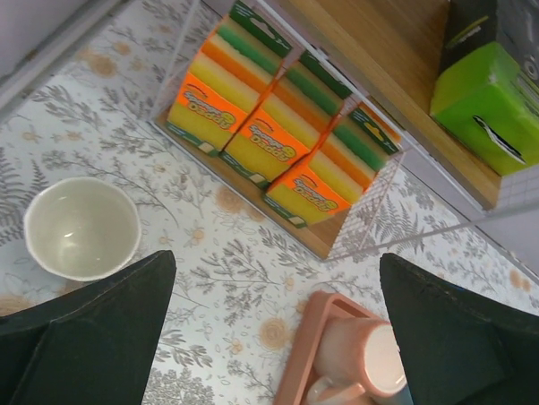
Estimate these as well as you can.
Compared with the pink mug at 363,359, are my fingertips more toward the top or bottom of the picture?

The fingertips are closer to the top edge than the pink mug at 363,359.

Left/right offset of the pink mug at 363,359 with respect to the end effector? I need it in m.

About 0.090m right, I think.

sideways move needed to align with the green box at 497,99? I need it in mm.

158mm right.

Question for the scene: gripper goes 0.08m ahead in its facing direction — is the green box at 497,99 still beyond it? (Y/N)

Y

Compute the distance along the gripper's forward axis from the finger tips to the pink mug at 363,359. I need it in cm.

4.1cm forward.

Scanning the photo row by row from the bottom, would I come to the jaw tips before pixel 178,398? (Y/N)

N.

